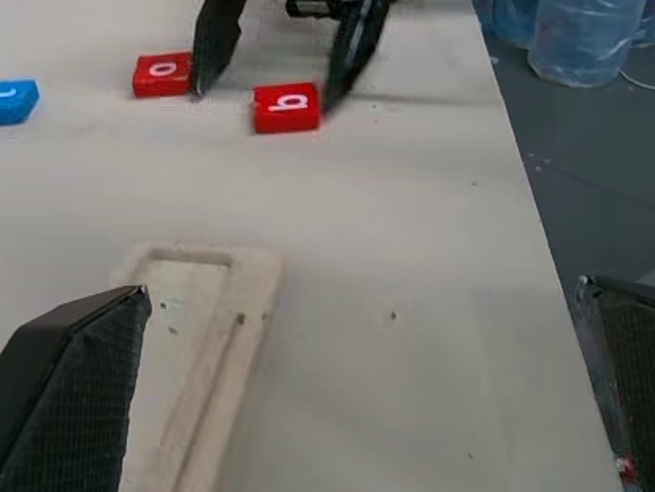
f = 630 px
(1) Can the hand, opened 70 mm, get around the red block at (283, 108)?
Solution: Yep
